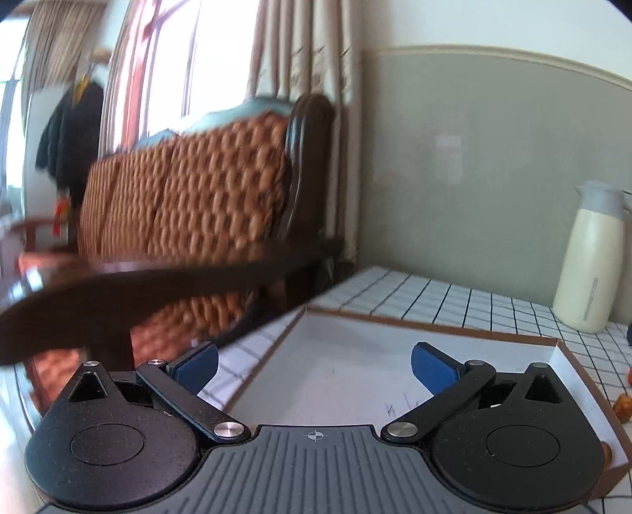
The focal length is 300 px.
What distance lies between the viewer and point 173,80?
3.845ft

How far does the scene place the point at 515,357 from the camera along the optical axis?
0.278 meters

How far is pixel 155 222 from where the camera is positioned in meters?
0.810

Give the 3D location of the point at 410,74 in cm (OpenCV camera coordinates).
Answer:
(22.4, -47.2, 56.0)

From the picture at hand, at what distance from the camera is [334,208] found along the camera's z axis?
0.691 meters

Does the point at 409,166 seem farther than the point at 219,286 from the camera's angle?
Yes

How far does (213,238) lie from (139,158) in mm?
639

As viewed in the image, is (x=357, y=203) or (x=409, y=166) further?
(x=357, y=203)

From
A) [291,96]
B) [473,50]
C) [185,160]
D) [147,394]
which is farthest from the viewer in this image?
[185,160]

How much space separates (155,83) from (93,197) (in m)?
0.762

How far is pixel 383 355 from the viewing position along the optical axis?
0.321 metres

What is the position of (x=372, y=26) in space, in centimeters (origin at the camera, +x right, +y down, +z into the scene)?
(15.2, -66.6, 57.8)

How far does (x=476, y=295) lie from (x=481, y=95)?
1.446 ft

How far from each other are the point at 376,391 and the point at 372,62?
72.9 cm

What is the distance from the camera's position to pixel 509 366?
0.280m

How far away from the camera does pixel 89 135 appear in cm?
134.0

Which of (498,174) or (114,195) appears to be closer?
(498,174)

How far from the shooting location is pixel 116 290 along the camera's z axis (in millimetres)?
247

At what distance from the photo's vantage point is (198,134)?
734mm

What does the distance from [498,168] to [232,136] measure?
2.040ft

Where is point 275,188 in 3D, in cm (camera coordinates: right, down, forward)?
(-8.4, -17.4, 58.6)

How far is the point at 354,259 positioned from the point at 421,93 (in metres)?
0.441

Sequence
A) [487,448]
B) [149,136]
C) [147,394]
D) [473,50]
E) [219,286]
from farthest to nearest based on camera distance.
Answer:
[149,136] > [473,50] > [219,286] > [147,394] > [487,448]
